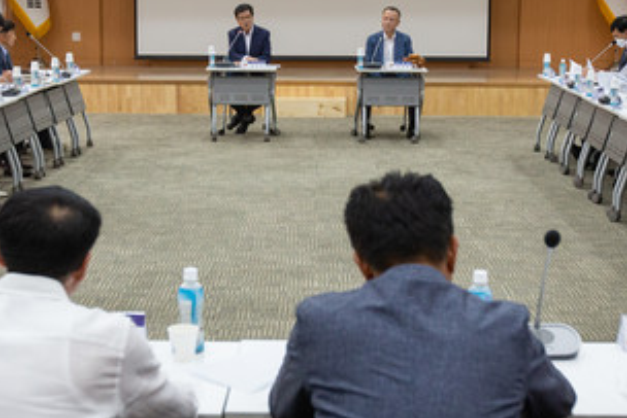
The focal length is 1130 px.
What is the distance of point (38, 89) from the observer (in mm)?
8277

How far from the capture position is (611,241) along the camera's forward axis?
633 centimetres

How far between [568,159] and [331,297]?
7.10 meters

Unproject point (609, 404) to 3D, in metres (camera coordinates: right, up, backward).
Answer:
(0.58, -0.38, -2.21)

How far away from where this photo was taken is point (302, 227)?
21.6 ft

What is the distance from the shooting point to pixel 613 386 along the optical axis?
91.2 inches

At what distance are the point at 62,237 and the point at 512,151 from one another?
307 inches

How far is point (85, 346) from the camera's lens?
5.76 feet

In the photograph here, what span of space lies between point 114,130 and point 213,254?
4.82 metres

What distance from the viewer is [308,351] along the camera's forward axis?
5.66ft

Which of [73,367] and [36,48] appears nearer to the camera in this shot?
[73,367]

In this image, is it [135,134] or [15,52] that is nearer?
[135,134]

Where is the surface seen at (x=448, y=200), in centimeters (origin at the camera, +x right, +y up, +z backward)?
(23, 1, -192)

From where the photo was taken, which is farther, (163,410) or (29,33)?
(29,33)

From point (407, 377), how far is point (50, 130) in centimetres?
737

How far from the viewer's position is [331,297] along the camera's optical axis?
1772 mm

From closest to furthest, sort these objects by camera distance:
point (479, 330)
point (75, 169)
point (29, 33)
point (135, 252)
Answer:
point (479, 330) < point (135, 252) < point (75, 169) < point (29, 33)

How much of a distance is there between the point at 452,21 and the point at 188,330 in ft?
36.2

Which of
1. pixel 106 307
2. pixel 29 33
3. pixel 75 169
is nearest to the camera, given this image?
pixel 106 307

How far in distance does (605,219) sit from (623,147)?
18.0 inches

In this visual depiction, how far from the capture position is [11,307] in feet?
5.90

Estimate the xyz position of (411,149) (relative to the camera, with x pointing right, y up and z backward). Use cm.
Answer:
(82, 50, -954)

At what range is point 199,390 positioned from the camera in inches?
88.6
